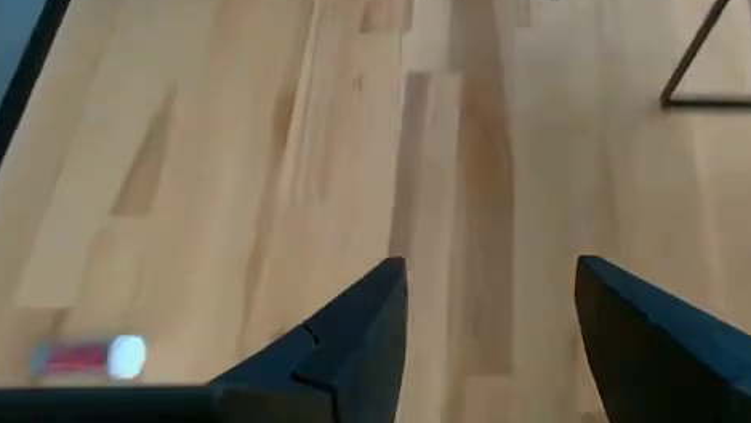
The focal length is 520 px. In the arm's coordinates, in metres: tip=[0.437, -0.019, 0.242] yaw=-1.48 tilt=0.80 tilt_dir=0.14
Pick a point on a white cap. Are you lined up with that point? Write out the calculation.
White cap: pixel (125, 361)
Where the gripper would land, going straight down: (485, 381)
Error right in the image ≈ -0.231 m
Error up in the image ≈ 0.010 m
Image right, in the arm's axes = (cos(yaw), sin(yaw)) = (cos(-1.48), sin(-1.48)) = (0.091, -0.996)
Image up, in the arm's axes = (-sin(yaw), cos(yaw)) = (0.996, 0.091)
Move = error right × image right + error up × image up = -0.231 × (0.091, -0.996) + 0.010 × (0.996, 0.091) = (-0.011, 0.231) m
Goal = tip + move = (0.437, -0.019) + (-0.011, 0.231) = (0.426, 0.212) m
Length of the move = √((-0.011)² + 0.231²) = 0.231 m
Lined up (within 0.02 m)? 0.231 ≥ 0.02, so no
